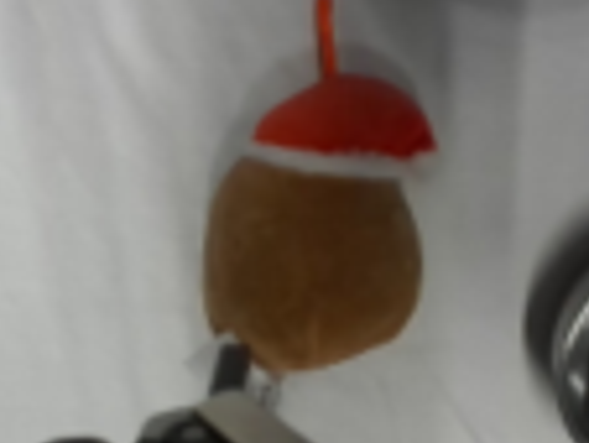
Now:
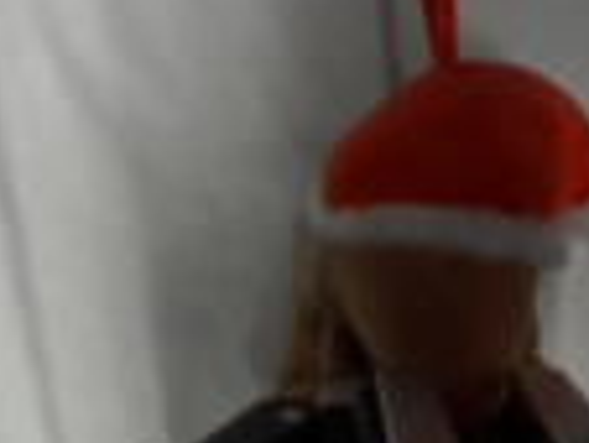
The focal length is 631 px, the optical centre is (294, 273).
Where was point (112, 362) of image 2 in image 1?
[136, 257]
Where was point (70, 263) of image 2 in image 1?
[109, 189]
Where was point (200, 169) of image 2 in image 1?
[198, 130]
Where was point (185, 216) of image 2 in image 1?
[187, 161]
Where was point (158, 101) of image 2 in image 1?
[171, 82]
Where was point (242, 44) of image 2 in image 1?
[229, 45]
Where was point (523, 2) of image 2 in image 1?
[422, 26]
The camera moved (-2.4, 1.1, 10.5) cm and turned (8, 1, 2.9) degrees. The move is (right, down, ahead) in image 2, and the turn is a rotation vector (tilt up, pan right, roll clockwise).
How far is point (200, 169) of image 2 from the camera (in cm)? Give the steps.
In image 1: (198, 130)
Lens distortion: small
Corrected for the turn = (198, 130) rotated by (-8, -1, -2.9) degrees = (184, 225)
Shift in y = 225 − 169 = 56 px
Pixels from centre = 225 − 273 = -48 px
Depth = (focal length × move down − pixels from centre × move ahead) ÷ shift = (631 × 1.1 − (-48) × 10.5) ÷ 56 = (694.1 − (-504)) ÷ 56 = 1198.1 ÷ 56 = 21.4 cm
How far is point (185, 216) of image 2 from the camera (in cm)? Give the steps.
In image 1: (187, 161)
Lens distortion: small
Corrected for the turn = (187, 161) rotated by (-8, -1, -2.9) degrees = (174, 256)
Shift in y = 256 − 216 = 40 px
Pixels from centre = 256 − 273 = -17 px
Depth = (focal length × move down − pixels from centre × move ahead) ÷ shift = (631 × 1.1 − (-17) × 10.5) ÷ 40 = (694.1 − (-178.5)) ÷ 40 = 872.6 ÷ 40 = 21.8 cm
